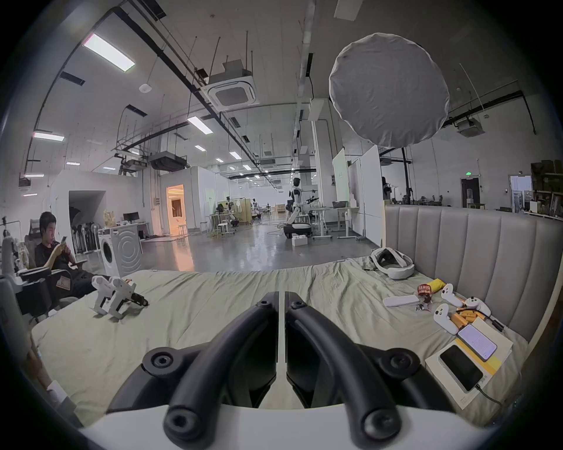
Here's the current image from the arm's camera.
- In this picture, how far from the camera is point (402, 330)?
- 0.36 m.
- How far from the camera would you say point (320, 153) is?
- 5.55 m.
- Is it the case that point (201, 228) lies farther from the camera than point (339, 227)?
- Yes.
